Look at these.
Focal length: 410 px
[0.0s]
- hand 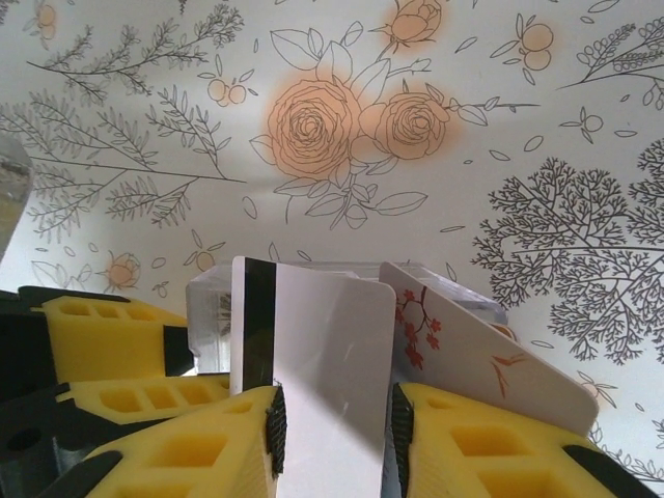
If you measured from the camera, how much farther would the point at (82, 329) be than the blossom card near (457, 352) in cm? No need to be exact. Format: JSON {"result_cm": 5}
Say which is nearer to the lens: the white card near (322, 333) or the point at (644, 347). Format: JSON {"result": "white card near (322, 333)"}
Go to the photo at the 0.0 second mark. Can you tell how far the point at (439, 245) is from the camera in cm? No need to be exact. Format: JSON {"result_cm": 16}
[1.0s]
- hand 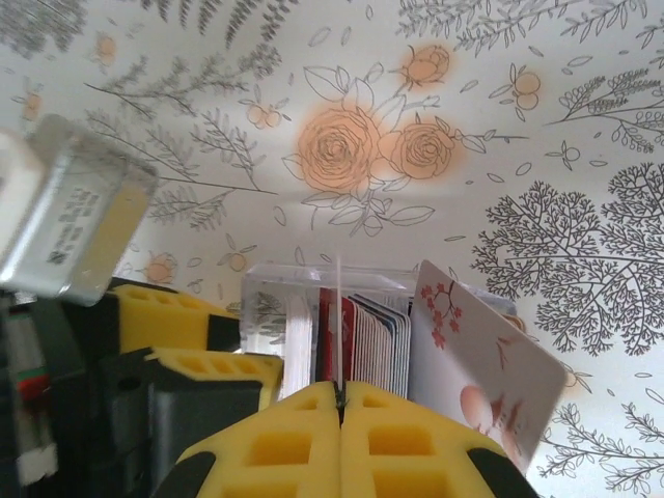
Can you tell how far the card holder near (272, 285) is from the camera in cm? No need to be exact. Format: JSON {"result_cm": 16}
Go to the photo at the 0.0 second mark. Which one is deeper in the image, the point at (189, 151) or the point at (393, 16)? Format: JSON {"result": "point at (189, 151)"}
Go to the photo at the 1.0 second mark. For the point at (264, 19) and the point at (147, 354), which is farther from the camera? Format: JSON {"result": "point at (264, 19)"}
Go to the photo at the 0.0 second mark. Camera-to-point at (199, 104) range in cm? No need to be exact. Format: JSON {"result_cm": 18}
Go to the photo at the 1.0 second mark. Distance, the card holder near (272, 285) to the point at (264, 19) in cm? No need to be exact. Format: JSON {"result_cm": 14}
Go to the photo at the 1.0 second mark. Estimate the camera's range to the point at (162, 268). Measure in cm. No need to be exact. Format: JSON {"result_cm": 23}
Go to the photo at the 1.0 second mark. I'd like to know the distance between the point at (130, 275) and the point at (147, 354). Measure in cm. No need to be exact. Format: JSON {"result_cm": 12}
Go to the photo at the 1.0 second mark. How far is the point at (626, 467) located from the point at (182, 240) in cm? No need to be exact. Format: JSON {"result_cm": 23}
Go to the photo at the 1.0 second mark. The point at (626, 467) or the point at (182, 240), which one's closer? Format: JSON {"result": "point at (626, 467)"}
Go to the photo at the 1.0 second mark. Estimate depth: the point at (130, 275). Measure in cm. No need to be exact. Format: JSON {"result_cm": 23}
